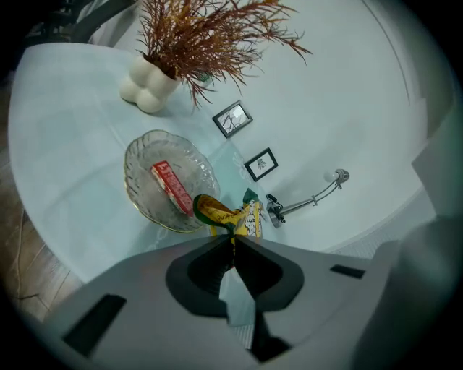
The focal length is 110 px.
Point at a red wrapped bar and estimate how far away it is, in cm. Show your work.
Location: (171, 190)
Endpoints: (167, 194), (182, 184)
Span in pixels = √((182 − 167)² + (194 − 184)²) = 18 px
Actual span ≈ 2.4 cm
Distance from the camera = focal length × actual span ÷ span in pixels = 110 × 2.4 ÷ 18 = 14.7 cm
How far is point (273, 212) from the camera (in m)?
0.539
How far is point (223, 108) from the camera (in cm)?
46.0
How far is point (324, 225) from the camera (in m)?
0.563
